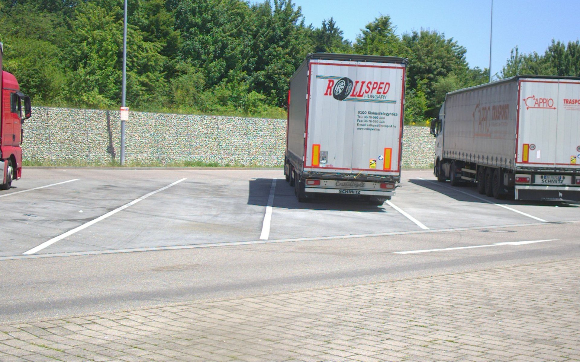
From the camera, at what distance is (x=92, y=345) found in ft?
24.5

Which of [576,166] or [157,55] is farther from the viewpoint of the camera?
[157,55]

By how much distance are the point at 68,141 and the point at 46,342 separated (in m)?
39.8

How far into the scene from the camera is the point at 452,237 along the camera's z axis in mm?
20354

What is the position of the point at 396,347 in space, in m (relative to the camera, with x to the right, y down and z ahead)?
(0.82, 1.27, 7.78)

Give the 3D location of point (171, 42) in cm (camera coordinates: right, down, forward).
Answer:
(-625, -719, 5560)

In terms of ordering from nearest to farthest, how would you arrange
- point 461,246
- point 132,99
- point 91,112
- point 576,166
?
point 461,246, point 576,166, point 91,112, point 132,99

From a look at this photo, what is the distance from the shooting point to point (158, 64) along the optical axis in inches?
2088

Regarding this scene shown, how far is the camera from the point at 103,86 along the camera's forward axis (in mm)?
51982

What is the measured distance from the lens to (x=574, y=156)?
31.9 m

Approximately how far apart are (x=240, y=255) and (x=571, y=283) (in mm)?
5640

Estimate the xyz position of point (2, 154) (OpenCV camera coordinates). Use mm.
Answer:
(-7616, -598, 27566)

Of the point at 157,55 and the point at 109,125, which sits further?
the point at 157,55

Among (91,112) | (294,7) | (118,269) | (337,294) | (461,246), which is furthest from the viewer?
(294,7)

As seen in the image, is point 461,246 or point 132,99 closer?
point 461,246

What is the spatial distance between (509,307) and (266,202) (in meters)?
19.0

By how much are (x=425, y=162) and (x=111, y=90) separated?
2182 cm

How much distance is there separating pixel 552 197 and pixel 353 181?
27.6ft

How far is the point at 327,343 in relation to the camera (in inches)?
309

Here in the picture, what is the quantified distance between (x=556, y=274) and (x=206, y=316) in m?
5.51

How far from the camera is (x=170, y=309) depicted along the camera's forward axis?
29.6 ft

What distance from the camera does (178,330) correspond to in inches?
320

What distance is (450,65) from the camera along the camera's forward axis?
70963 mm
